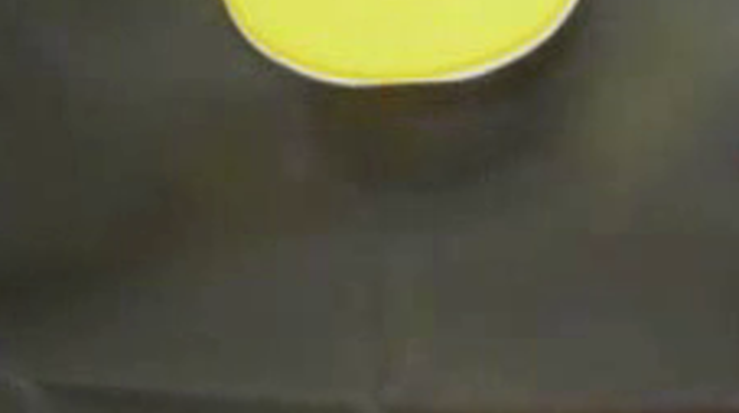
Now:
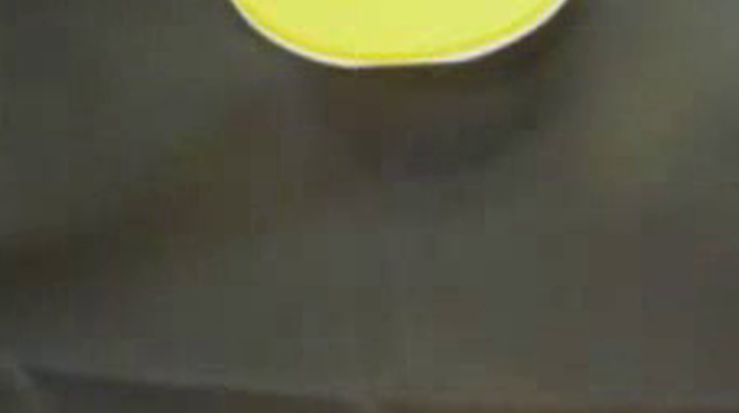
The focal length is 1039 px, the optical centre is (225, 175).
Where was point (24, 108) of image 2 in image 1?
[24, 127]
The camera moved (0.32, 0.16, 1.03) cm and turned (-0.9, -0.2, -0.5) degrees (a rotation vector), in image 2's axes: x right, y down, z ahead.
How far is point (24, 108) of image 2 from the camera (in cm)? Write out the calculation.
In image 1: (24, 127)
Lens distortion: too large to triangulate
Depth by eye ~ 96.6 cm
